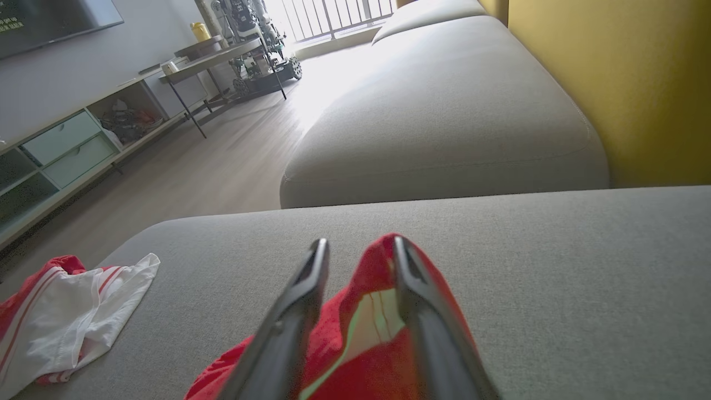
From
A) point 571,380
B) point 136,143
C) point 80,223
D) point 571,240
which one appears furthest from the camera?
point 136,143

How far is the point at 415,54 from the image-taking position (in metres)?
0.806

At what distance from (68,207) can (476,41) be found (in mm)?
2646

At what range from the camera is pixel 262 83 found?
104.12 inches

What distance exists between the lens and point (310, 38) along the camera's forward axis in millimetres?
3503

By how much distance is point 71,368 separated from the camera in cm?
23.0

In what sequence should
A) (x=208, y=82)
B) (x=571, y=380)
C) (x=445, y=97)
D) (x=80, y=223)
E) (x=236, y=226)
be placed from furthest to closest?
(x=208, y=82), (x=80, y=223), (x=445, y=97), (x=236, y=226), (x=571, y=380)

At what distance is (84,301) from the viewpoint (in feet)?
0.915

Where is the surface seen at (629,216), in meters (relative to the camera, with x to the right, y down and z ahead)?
(0.208, -0.004, 0.201)

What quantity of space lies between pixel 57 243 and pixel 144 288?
73.47 inches

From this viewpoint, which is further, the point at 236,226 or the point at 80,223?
the point at 80,223

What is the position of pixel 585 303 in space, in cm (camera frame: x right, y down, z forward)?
(13.8, 4.9, 16.2)

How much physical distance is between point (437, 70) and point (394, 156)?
32.8 cm

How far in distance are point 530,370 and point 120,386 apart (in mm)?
293

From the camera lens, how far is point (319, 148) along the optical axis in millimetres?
520

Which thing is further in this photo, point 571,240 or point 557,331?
point 571,240

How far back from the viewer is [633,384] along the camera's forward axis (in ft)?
0.416

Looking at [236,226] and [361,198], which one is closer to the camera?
[236,226]

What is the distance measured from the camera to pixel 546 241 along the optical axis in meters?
0.203

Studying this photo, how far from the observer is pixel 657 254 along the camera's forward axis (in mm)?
172

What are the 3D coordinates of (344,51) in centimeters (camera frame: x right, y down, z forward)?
(-13.8, -203.0, 322.9)

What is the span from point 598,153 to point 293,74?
9.393 feet

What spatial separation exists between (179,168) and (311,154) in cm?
166.6
